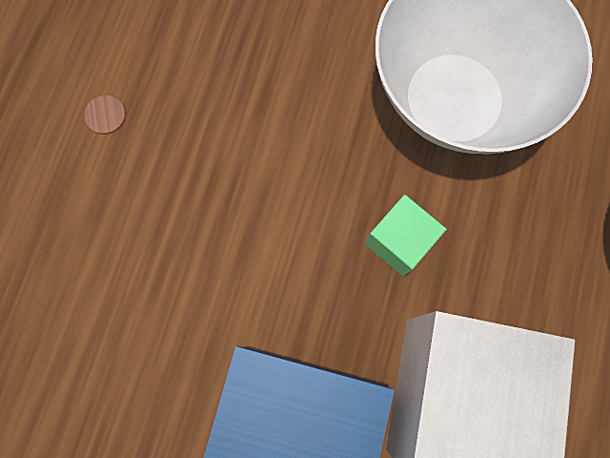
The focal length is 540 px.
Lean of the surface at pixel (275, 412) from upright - 90 degrees
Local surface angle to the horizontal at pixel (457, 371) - 0 degrees
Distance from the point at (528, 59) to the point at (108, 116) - 22.0 centimetres
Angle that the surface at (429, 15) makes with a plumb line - 27 degrees
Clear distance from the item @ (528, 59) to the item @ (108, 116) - 13.6 centimetres
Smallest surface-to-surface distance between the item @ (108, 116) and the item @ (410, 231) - 14.3 centimetres
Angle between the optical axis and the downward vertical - 13 degrees
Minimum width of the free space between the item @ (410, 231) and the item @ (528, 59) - 2.7 centimetres
